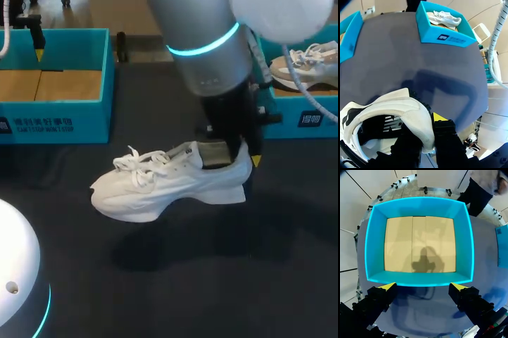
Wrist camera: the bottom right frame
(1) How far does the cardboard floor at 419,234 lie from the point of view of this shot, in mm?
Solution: 339
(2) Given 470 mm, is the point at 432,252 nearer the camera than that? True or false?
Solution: True.
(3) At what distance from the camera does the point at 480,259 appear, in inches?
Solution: 14
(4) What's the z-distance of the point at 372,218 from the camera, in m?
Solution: 0.21
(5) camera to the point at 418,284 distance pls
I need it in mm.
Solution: 202
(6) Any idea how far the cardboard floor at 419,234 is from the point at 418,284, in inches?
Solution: 9
